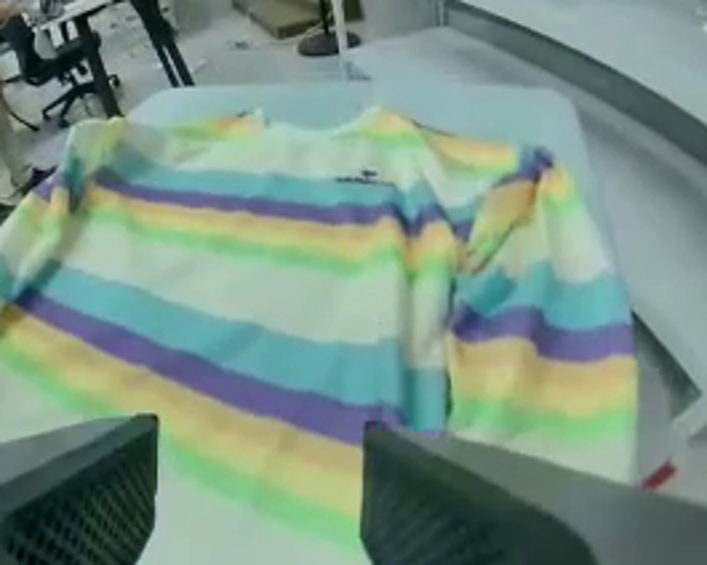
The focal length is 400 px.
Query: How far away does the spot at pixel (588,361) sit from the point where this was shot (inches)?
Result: Estimated at 9.2 inches.
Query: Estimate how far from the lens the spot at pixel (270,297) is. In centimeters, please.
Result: It's about 28.8 centimeters away.
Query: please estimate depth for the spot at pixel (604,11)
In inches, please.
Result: Close to 28.2 inches.
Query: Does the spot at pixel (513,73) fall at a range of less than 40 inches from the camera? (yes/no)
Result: No.
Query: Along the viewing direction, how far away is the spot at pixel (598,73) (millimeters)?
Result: About 1298 millimeters.
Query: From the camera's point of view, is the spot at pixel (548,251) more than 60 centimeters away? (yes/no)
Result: No.
